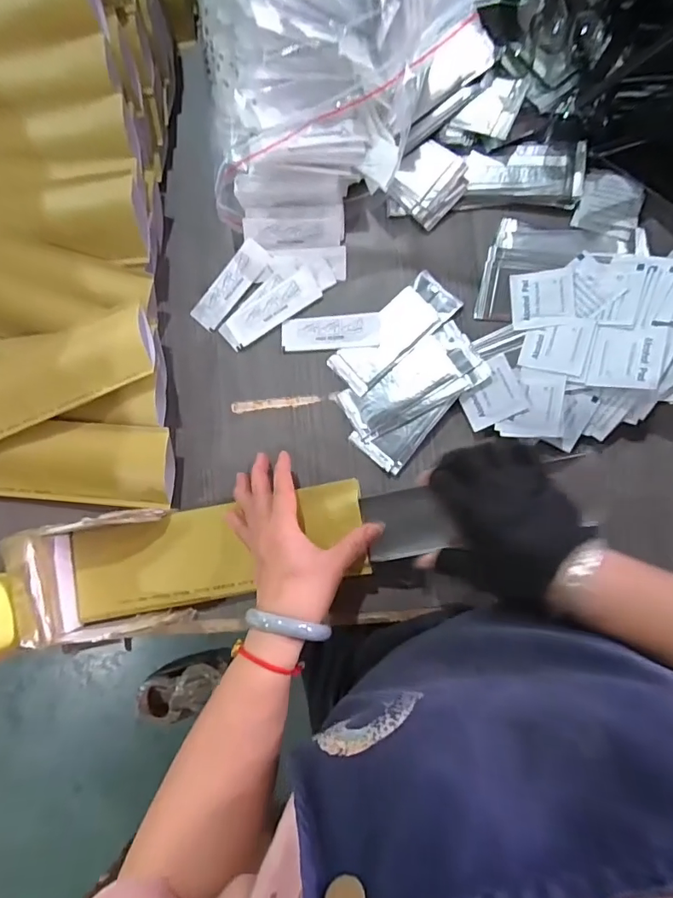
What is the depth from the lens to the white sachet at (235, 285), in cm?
45.9
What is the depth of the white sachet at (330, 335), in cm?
44.4
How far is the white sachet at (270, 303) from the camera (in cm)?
45.1
